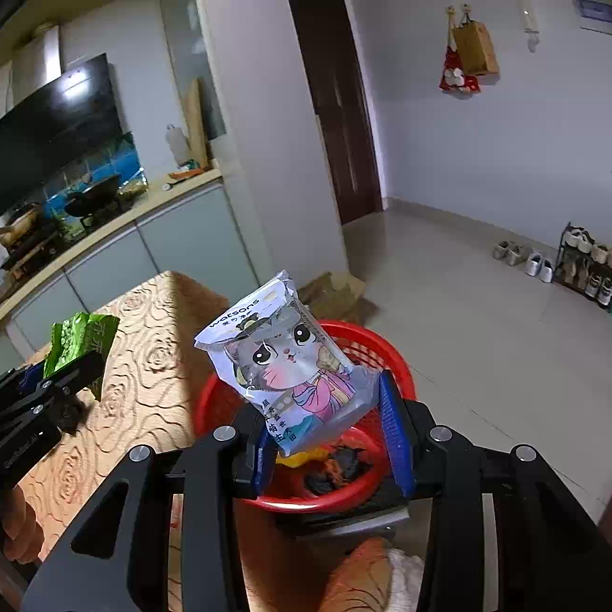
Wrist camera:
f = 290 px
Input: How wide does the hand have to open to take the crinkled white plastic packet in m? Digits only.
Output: 0.035
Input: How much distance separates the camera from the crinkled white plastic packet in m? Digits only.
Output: 0.090
